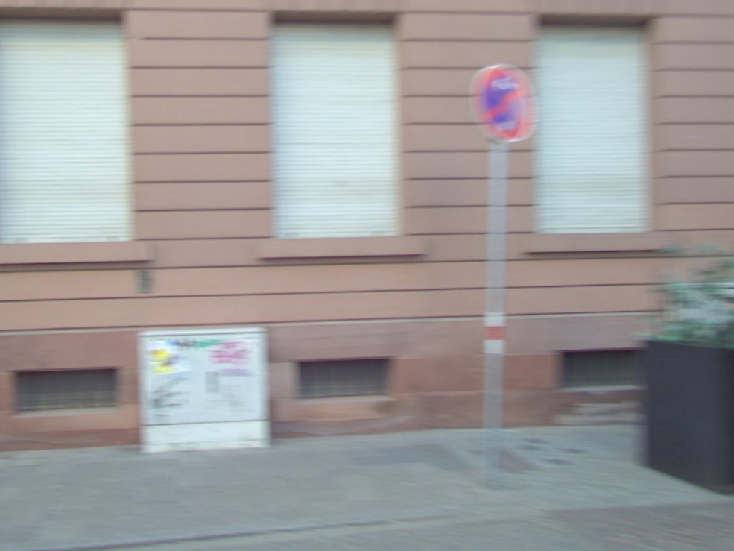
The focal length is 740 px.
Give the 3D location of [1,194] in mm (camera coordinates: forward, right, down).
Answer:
(6730, -3496, -758)

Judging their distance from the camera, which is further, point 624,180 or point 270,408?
point 624,180

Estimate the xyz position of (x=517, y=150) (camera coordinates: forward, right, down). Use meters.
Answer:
(7.73, 1.47, -1.20)

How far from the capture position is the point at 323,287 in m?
7.25

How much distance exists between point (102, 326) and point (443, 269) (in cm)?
336

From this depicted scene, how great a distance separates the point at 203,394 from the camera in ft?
21.4

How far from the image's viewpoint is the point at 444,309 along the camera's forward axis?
7498 mm

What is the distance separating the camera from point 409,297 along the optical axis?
746cm

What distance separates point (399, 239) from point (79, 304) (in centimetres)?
311

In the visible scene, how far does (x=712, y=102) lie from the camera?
27.0 ft

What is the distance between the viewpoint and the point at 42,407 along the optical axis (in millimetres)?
6667

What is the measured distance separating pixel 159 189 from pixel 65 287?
4.12ft

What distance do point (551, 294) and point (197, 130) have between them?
3.86 meters

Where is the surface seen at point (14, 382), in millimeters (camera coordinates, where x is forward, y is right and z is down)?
(6645, -3332, 981)

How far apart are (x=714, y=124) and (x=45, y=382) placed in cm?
715

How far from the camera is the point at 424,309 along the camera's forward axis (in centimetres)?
745

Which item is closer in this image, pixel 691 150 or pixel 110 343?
pixel 110 343

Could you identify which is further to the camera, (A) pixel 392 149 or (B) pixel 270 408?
(A) pixel 392 149

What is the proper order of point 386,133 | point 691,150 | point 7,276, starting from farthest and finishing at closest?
1. point 691,150
2. point 386,133
3. point 7,276

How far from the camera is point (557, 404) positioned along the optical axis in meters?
7.70

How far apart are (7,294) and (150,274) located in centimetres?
133

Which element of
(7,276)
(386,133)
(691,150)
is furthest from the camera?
(691,150)

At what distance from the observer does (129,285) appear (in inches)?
267
